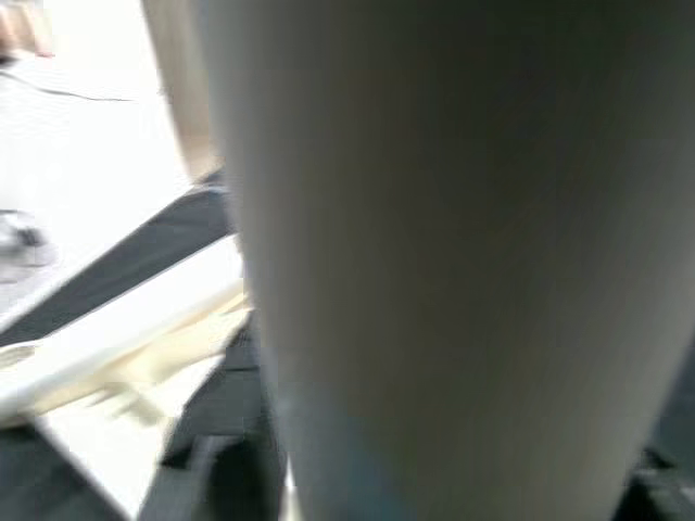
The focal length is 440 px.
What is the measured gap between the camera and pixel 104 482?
24.0 centimetres

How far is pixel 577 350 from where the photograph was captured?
1.98 inches

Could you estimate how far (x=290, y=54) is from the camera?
4.1 cm

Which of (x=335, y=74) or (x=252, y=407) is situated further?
(x=252, y=407)

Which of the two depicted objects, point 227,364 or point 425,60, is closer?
point 425,60

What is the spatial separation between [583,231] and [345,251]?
0.024 m

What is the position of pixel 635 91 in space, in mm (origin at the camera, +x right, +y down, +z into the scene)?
(25, -14, 39)

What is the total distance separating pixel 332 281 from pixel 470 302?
15 mm

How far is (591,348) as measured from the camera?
0.051 metres

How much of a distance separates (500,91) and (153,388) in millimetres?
298

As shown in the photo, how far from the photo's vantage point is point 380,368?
0.178ft

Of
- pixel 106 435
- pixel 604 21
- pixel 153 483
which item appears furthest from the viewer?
pixel 106 435

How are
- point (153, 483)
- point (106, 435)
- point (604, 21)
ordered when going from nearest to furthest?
point (604, 21) → point (153, 483) → point (106, 435)

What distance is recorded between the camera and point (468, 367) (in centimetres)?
5.2

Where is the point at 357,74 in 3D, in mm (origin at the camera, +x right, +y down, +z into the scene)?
(0, -16, 40)

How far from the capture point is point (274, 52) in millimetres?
41

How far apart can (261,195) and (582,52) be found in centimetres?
3.4

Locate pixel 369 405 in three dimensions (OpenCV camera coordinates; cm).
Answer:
(0.2, 2.0, 5.8)

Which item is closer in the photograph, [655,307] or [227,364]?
[655,307]

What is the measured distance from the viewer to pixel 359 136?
4.2cm

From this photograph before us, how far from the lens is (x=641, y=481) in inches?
2.52
